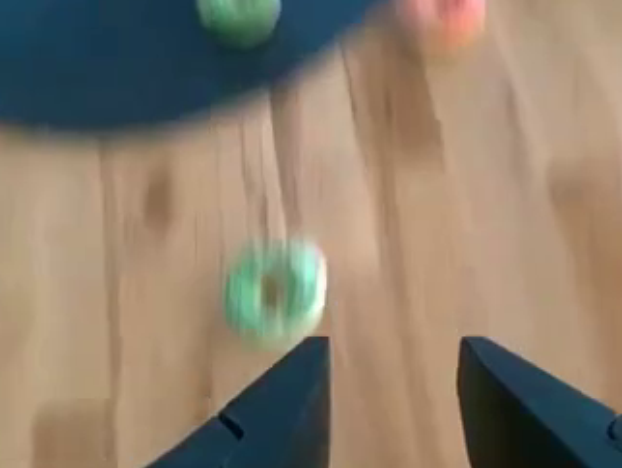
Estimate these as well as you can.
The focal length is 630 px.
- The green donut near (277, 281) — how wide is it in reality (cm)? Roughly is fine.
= 5
